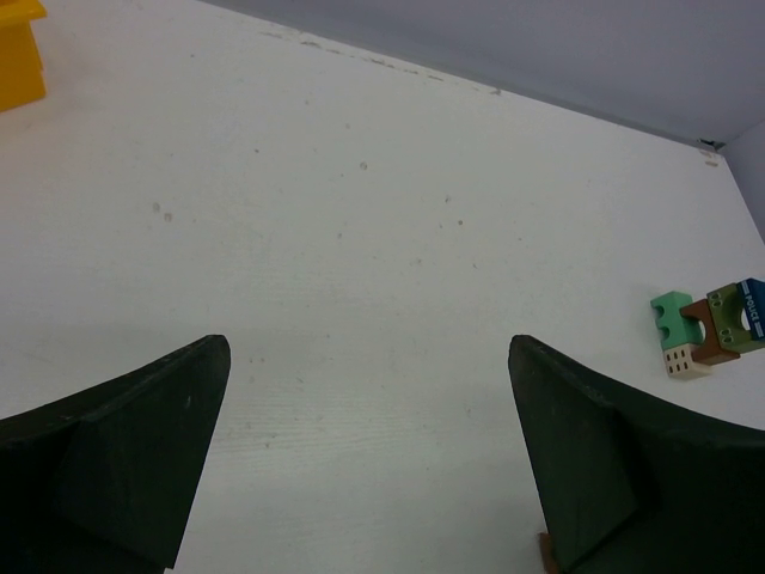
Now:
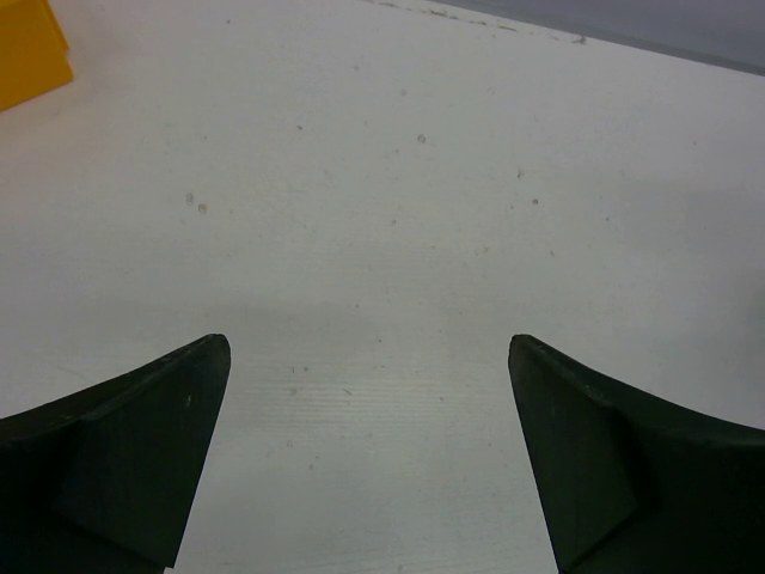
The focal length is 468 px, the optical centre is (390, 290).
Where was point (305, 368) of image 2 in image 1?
[262, 359]
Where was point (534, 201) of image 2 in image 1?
[460, 222]
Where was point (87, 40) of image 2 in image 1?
[59, 62]
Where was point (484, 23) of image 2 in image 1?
[417, 72]
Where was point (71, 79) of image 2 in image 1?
[43, 95]
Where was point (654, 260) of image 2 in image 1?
[558, 274]
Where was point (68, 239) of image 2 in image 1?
[40, 239]
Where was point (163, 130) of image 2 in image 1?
[131, 147]
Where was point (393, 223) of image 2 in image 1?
[340, 235]
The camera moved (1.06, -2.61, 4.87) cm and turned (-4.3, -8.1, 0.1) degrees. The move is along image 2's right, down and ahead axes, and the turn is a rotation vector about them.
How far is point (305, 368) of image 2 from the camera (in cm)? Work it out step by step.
Match in image 1: (262, 359)
Lens distortion: small
Without the rotation = (262, 359) rotated by (4.3, 8.1, -0.1) degrees = (332, 322)
Parallax in y = 322 - 368 = -46 px
Pixels from centre = 322 - 290 = 32 px
Depth = (focal length * move down - pixels from centre * move ahead) / parallax = (468 * (-2.61) - 32 * 4.87) / (-46) = (-1221.48 - 155.84) / (-46) = -1377.32 / (-46) = 29.9 cm
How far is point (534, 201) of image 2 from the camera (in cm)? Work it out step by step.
Match in image 1: (460, 222)
Lens distortion: small
Without the rotation = (460, 222) rotated by (4.3, 8.1, -0.1) degrees = (531, 183)
Parallax in y = 183 - 201 = -18 px
Pixels from centre = 183 - 290 = -107 px
Depth = (focal length * move down - pixels from centre * move ahead) / parallax = (468 * (-2.61) - (-107) * 4.87) / (-18) = (-1221.48 - (-521.09)) / (-18) = -700.39 / (-18) = 38.9 cm
